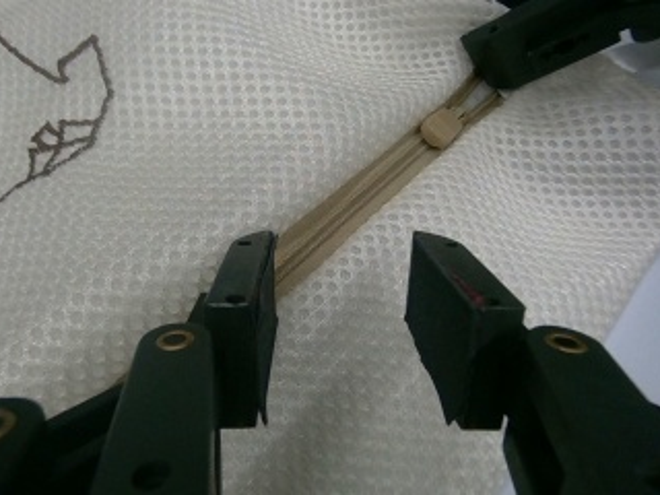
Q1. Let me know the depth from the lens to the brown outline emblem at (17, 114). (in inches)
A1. 5.7 in

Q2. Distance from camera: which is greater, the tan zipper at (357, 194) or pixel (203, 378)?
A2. the tan zipper at (357, 194)

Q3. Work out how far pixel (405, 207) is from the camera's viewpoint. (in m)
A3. 0.146 m

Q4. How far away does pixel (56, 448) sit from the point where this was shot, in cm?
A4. 6.1 cm

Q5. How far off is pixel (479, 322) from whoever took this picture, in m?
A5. 0.075 m

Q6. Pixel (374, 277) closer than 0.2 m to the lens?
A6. yes

